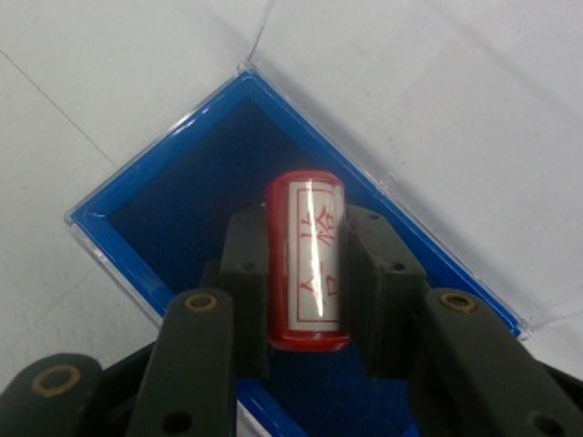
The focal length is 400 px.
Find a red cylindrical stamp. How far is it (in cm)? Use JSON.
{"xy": [305, 193], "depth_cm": 9.4}
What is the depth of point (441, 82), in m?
0.171
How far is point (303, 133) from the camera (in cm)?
14.3
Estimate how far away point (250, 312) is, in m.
0.075
